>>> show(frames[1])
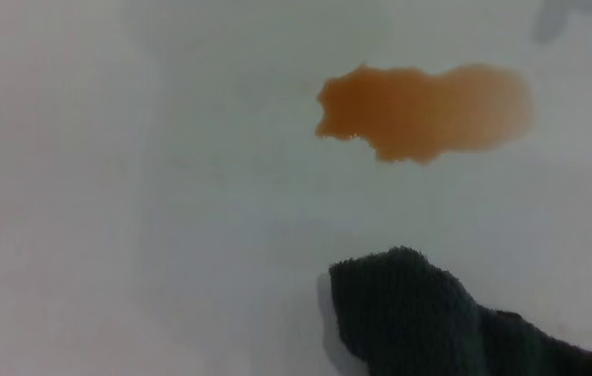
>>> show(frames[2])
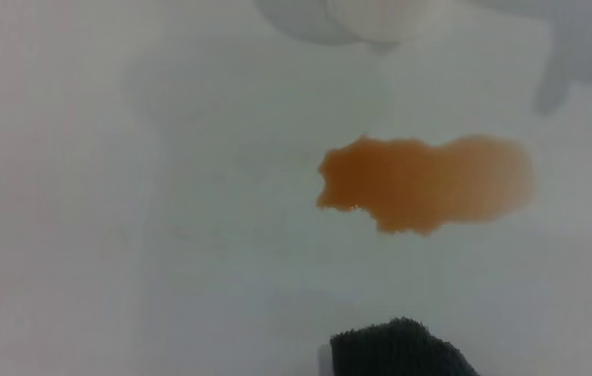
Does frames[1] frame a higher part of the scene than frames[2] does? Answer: no
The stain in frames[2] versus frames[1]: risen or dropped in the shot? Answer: dropped
